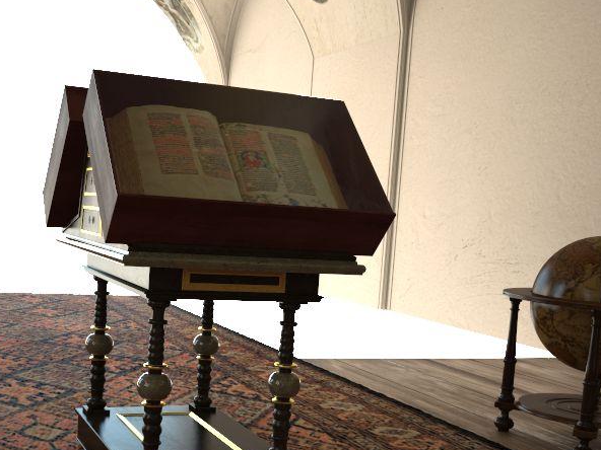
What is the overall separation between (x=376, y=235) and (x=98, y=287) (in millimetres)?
1744

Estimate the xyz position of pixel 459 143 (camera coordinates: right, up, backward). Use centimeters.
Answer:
(215, 110, -1238)

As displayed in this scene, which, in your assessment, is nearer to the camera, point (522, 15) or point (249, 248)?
point (249, 248)

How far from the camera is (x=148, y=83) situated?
4.09 m

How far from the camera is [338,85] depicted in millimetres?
15607

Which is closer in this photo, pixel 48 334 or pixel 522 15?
pixel 48 334

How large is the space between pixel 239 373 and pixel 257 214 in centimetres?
393

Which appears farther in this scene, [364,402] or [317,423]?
[364,402]

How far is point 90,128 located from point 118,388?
3019 mm

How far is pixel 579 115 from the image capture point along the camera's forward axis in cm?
1028

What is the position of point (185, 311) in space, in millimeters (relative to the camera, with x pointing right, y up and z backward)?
(-1496, -1125, -11600)

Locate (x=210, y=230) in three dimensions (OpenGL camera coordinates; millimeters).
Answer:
(-376, -24, -3764)

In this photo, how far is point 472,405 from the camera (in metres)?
6.94

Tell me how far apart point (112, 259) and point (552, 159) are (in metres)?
7.80

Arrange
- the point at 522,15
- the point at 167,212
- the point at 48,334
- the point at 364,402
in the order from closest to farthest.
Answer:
the point at 167,212
the point at 364,402
the point at 48,334
the point at 522,15

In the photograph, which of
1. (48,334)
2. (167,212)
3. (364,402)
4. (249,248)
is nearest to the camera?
(167,212)

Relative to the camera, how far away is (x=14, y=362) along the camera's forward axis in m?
7.26

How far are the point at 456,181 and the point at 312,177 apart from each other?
8.63m

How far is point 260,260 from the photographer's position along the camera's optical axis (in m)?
3.89

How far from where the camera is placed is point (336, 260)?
13.3ft

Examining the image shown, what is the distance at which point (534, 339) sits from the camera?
10663 millimetres

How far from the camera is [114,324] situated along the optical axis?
32.3 feet

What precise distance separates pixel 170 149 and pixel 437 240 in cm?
924
